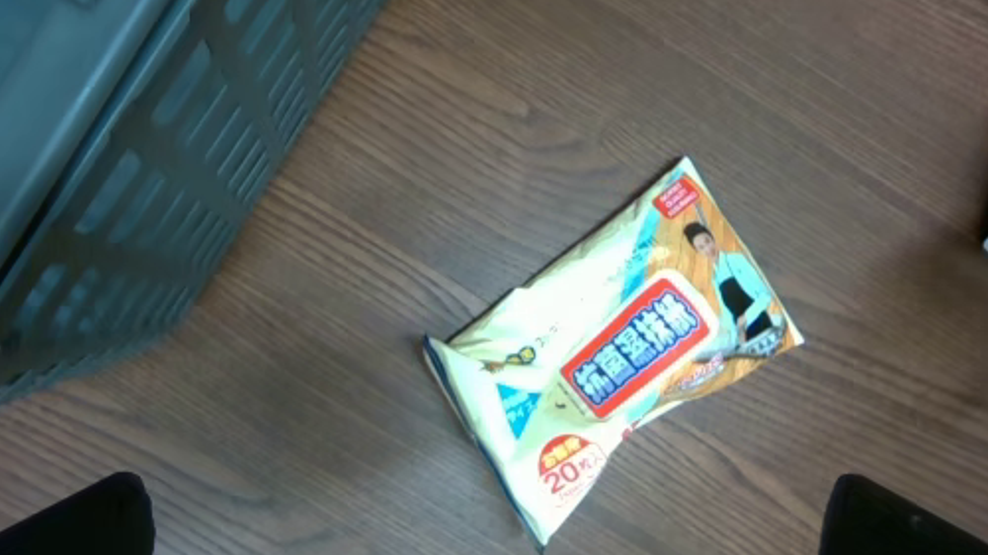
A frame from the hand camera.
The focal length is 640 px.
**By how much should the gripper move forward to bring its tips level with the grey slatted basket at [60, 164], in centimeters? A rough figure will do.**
6 cm

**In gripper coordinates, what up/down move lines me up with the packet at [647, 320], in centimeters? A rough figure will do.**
11 cm down

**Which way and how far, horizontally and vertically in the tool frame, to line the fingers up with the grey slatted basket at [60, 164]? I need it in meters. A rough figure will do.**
0.09 m left, 0.04 m up

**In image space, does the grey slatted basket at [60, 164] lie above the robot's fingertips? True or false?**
True

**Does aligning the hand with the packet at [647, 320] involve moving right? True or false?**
True

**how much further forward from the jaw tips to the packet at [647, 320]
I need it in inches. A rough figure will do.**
10 in

